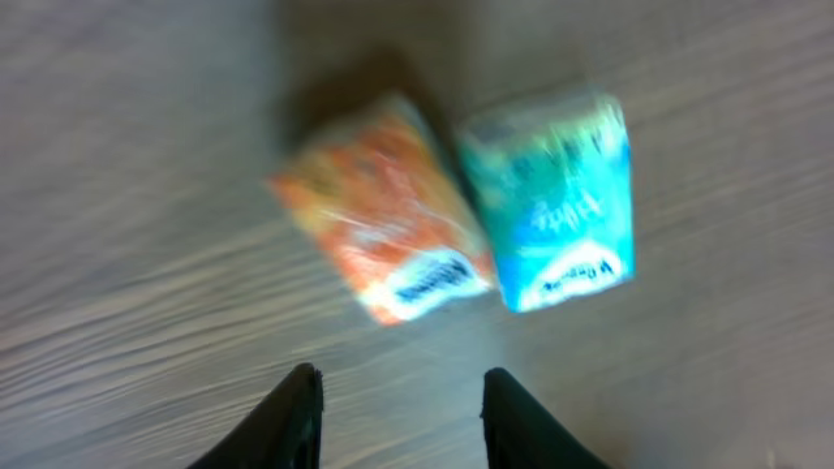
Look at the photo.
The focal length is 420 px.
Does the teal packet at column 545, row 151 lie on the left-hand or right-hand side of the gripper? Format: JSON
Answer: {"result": "right"}
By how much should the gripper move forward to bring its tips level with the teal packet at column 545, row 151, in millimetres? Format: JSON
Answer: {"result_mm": 60}
